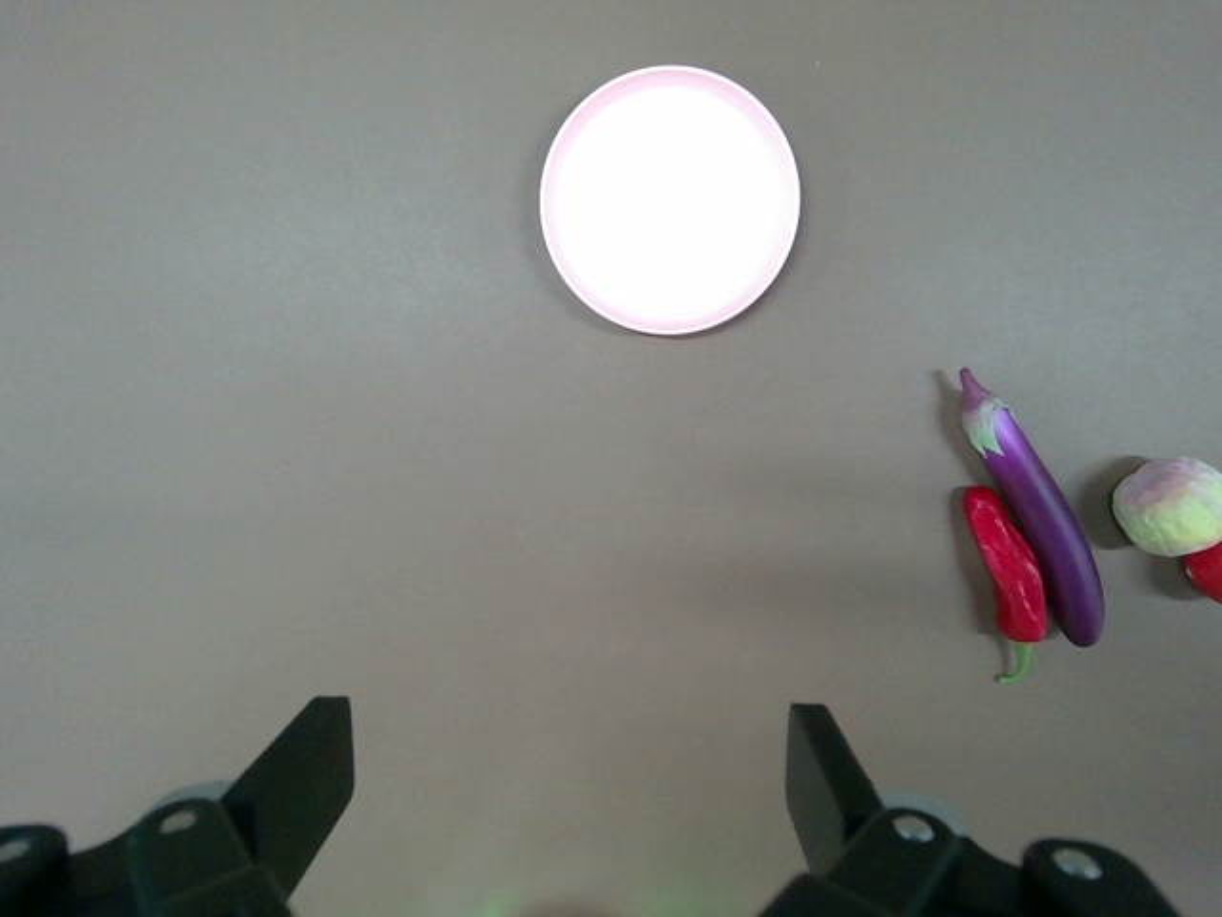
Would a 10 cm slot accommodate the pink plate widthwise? nope
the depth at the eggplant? 58.2 cm
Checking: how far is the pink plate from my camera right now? 58.1 cm
